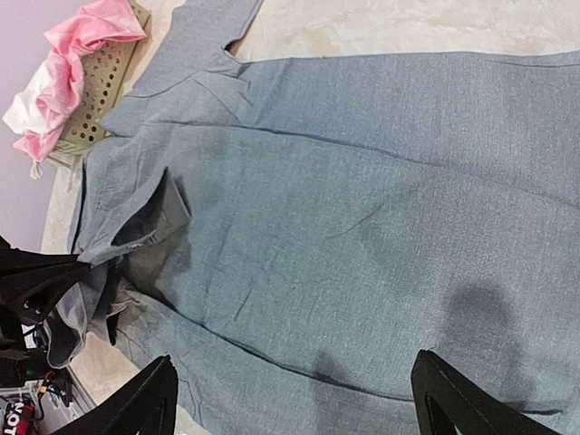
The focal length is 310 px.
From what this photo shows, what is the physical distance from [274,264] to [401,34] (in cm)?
19.9

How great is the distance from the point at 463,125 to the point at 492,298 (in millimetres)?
107

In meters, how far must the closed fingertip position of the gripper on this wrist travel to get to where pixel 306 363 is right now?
0.108

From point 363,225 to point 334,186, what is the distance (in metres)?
0.033

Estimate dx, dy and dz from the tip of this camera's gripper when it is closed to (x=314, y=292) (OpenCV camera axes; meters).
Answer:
(0.013, -0.004, 0.102)

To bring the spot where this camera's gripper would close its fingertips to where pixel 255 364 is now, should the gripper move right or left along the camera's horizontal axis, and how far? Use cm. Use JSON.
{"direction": "left", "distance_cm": 2.7}

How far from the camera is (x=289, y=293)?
20.3cm

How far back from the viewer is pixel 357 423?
0.541ft

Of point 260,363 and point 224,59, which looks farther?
point 224,59

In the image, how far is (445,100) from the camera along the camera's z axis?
0.585ft

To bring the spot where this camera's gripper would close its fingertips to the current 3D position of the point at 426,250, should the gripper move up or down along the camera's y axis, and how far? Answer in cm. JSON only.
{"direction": "up", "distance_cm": 3.3}

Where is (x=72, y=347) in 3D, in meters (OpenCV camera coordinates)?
(-0.234, 0.140, 0.252)

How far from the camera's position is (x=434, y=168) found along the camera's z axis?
17.4cm

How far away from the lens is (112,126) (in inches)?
14.06

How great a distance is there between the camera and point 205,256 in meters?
0.247

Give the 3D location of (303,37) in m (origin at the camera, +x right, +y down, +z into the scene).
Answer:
(0.011, -0.161, 0.247)

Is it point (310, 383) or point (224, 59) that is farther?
point (224, 59)

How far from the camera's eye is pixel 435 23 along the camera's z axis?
18.9cm

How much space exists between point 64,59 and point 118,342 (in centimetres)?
39.1

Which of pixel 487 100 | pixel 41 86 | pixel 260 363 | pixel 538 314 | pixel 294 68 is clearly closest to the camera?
pixel 538 314

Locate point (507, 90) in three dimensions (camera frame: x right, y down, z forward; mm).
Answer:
(142, -83, 157)

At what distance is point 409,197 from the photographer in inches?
6.98

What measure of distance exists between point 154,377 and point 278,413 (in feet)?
0.493

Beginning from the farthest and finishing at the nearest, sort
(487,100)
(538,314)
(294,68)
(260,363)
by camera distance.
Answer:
(294,68)
(260,363)
(487,100)
(538,314)

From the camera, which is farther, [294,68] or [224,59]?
[224,59]

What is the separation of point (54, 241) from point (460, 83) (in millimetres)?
645

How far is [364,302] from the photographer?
180mm
